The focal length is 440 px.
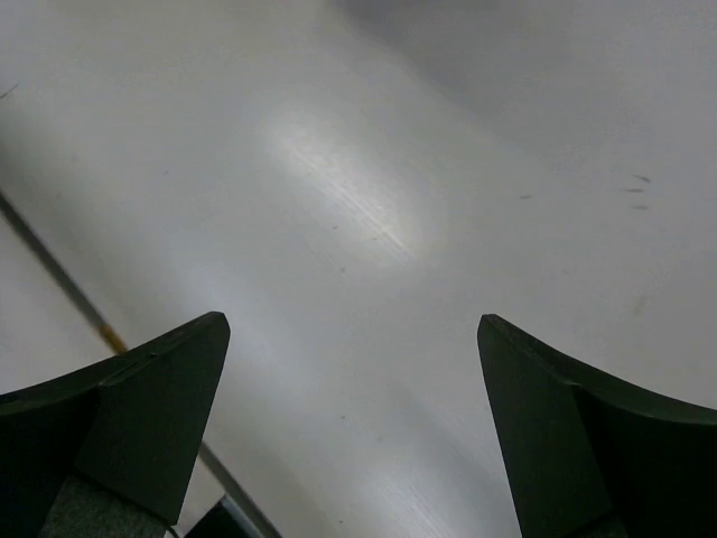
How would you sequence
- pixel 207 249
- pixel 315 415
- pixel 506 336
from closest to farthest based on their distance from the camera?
pixel 506 336, pixel 315 415, pixel 207 249

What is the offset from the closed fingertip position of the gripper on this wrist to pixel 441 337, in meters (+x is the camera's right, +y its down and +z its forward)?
(0.065, 0.039, 0.204)

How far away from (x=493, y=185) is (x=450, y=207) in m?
0.04

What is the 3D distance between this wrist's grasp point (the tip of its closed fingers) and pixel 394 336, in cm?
21.6

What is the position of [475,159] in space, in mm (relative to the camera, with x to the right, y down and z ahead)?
(88, -87, 362)

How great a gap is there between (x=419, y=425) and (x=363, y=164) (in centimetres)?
22.2

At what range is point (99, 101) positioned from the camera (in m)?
0.44

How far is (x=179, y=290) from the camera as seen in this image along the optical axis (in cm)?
40.3

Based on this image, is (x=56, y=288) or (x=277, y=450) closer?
(x=277, y=450)

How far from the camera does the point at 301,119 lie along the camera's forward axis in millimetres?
396

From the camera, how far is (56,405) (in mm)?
71

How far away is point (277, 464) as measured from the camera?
36.9 cm

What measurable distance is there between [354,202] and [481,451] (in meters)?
0.23

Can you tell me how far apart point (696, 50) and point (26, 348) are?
0.65m

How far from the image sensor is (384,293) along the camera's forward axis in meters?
0.36

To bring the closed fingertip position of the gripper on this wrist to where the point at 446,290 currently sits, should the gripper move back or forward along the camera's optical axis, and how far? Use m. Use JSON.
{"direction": "forward", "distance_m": 0.207}

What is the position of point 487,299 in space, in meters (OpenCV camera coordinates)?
(0.095, 0.027, 0.349)

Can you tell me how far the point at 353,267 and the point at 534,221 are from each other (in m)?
0.15

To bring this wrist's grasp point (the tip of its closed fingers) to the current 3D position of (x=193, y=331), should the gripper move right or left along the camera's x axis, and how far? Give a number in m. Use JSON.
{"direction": "left", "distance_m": 0.043}

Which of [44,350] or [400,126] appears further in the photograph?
[44,350]

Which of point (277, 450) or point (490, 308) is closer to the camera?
point (490, 308)

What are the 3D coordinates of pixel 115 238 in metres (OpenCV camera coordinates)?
(-0.245, -0.027, 0.422)

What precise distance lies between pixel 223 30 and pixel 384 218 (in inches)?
9.78

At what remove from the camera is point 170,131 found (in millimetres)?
422

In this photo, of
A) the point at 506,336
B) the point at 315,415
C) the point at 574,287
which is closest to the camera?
the point at 506,336

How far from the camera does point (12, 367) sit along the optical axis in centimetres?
42.6

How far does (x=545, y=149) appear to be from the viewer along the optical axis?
0.35 m
